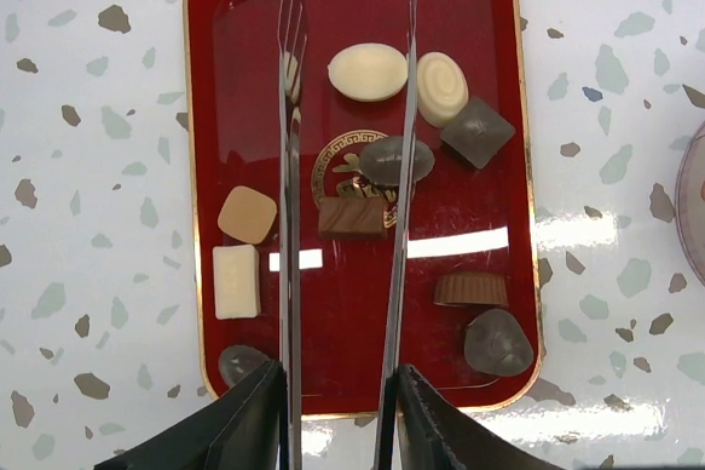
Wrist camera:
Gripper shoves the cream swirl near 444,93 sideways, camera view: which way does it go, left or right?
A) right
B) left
A) right

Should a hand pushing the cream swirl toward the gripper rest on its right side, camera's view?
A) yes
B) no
A) yes

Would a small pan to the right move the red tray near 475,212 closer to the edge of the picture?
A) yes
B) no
B) no

